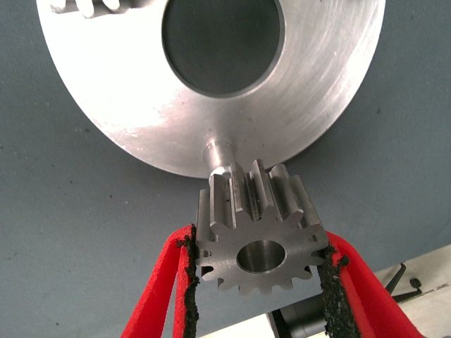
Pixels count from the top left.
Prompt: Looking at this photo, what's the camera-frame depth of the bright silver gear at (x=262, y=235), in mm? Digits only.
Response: 79

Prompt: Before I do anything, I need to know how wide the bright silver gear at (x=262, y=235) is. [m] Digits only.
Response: 0.037

